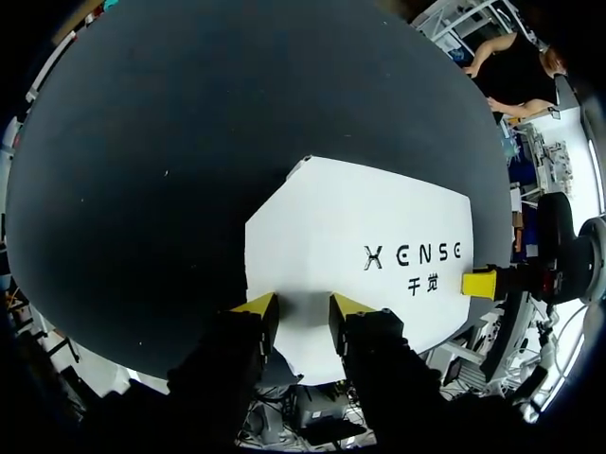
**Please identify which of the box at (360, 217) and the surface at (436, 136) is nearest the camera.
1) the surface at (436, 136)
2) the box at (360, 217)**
2

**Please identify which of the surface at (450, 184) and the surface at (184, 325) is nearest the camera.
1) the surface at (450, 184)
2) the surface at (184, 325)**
2

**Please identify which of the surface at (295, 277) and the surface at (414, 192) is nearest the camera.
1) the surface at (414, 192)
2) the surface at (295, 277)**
2

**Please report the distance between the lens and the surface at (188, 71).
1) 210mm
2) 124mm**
2

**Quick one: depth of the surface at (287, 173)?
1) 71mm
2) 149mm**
2

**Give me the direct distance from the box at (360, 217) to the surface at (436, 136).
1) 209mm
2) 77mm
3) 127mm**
1

